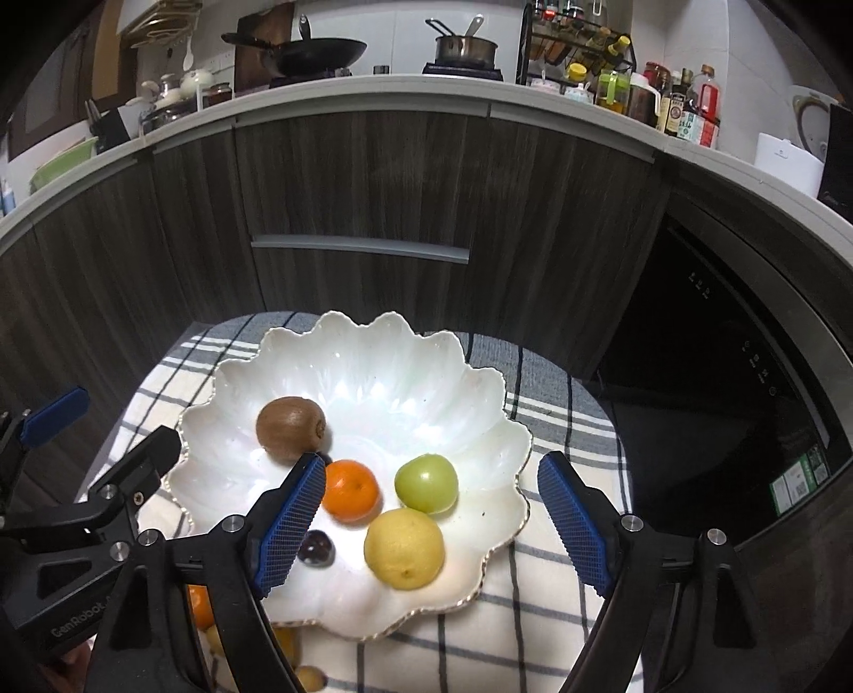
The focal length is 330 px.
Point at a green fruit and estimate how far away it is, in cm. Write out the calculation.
Pixel: (425, 482)
Opposite edges: (399, 496), (456, 473)
Apparent size = √((456 - 399)² + (496 - 473)²) = 61 px
True size ≈ 4.4 cm
Depth = focal length · true size / apparent size = 330 · 4.4 / 61 = 23.8 cm
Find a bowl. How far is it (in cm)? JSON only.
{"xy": [398, 395], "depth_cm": 31.9}
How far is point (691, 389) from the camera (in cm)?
41.9
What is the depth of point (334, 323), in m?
0.318
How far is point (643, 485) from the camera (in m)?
0.519
